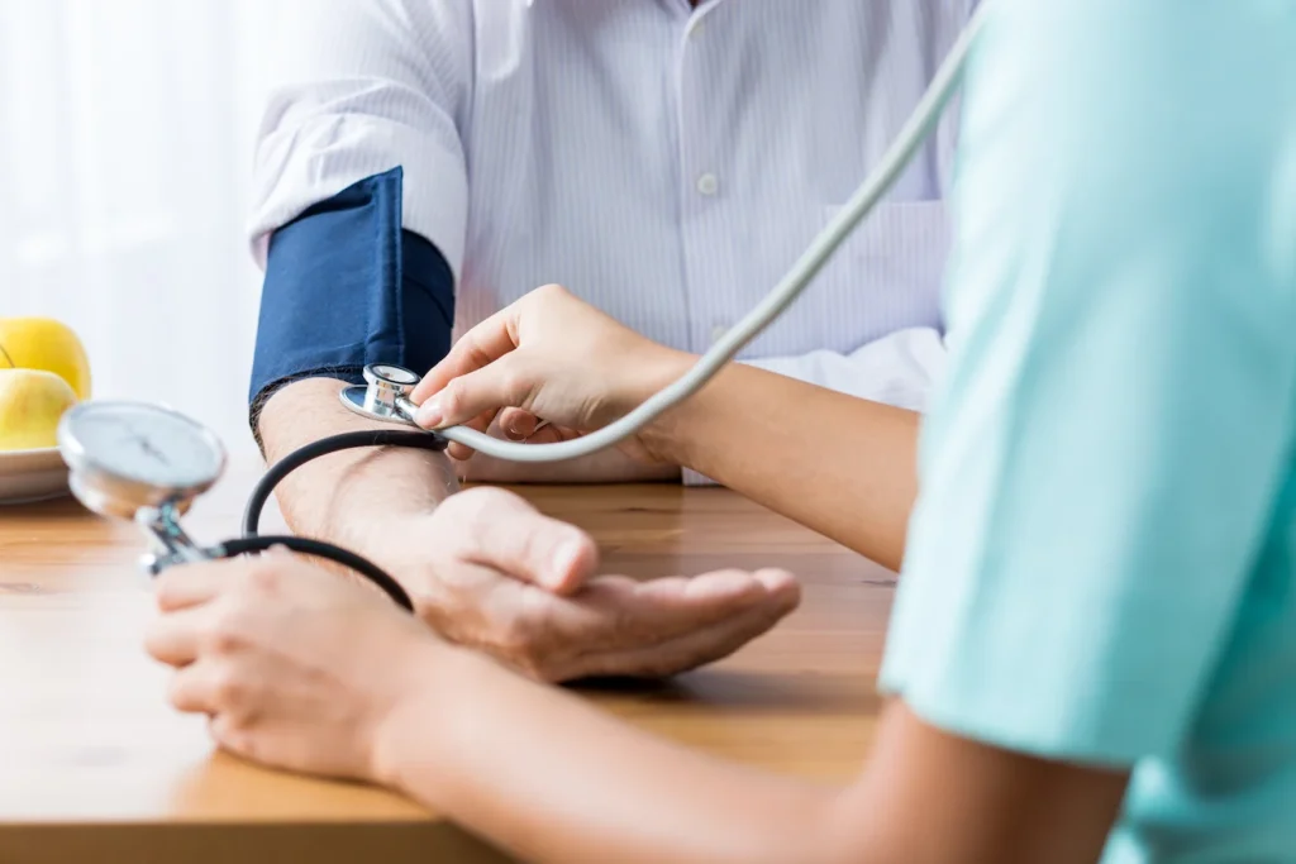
the blood pressure cuff at pixel (349,292) est. width (millimetres): 149
the gauge dial at pixel (143,444) estimated length (millimetres): 69
shallower of the stethoscope chest piece at pixel (384,394) and the gauge dial at pixel (143,444): gauge dial
straight-line distance the stethoscope chest piece at pixel (384,394) to the gauge dial at pixel (143,444) (millimetres): 286
the stethoscope chest piece at pixel (384,394) width across (millimetres): 40
